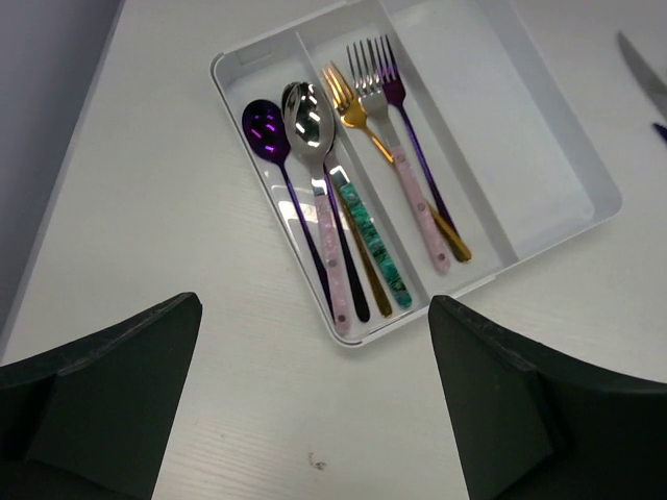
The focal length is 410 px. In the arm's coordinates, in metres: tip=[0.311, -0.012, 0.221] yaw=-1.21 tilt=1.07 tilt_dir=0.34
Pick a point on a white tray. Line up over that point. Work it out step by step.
White tray: at (524, 181)
Going straight down, the gripper lands at: (313, 320)
Gap right in the picture: about 0.189 m
Gap up in the picture: about 0.124 m
Picture right, in the arm's axes = (cos(yaw), sin(yaw)) = (cos(-1.21), sin(-1.21)) = (0.353, -0.936)
Picture up, in the arm's axes = (-sin(yaw), cos(yaw)) = (0.936, 0.353)
Move = gap right * picture right + gap up * picture up = 0.189 * (0.353, -0.936) + 0.124 * (0.936, 0.353) = (0.183, -0.133) m
New position = tip + move = (0.311, -0.012) + (0.183, -0.133) = (0.494, -0.145) m
Distance to move = sqrt(0.183^2 + (-0.133)^2) = 0.226 m
Already lined up (within 0.02 m)? 0.226 >= 0.02, so no
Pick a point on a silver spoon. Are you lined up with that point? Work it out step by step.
Silver spoon: at (311, 134)
Going straight down, the gripper lands at: (313, 320)
Gap right in the picture: about -0.003 m
Gap up in the picture: about 0.153 m
Picture right, in the arm's axes = (cos(yaw), sin(yaw)) = (cos(-1.21), sin(-1.21)) = (0.353, -0.936)
Picture up, in the arm's axes = (-sin(yaw), cos(yaw)) = (0.936, 0.353)
Move = gap right * picture right + gap up * picture up = -0.003 * (0.353, -0.936) + 0.153 * (0.936, 0.353) = (0.142, 0.057) m
New position = tip + move = (0.311, -0.012) + (0.142, 0.057) = (0.453, 0.045) m
Distance to move = sqrt(0.142^2 + 0.057^2) = 0.153 m
Lined up (within 0.02 m)? 0.153 >= 0.02, so no
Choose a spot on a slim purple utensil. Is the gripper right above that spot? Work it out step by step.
Slim purple utensil: at (263, 117)
Going straight down, the gripper lands at: (313, 320)
Gap right in the picture: about -0.045 m
Gap up in the picture: about 0.170 m
Picture right, in the arm's axes = (cos(yaw), sin(yaw)) = (cos(-1.21), sin(-1.21)) = (0.353, -0.936)
Picture up, in the arm's axes = (-sin(yaw), cos(yaw)) = (0.936, 0.353)
Move = gap right * picture right + gap up * picture up = -0.045 * (0.353, -0.936) + 0.170 * (0.936, 0.353) = (0.143, 0.102) m
New position = tip + move = (0.311, -0.012) + (0.143, 0.102) = (0.454, 0.090) m
Distance to move = sqrt(0.143^2 + 0.102^2) = 0.176 m
Lined up (within 0.02 m)? 0.176 >= 0.02, so no
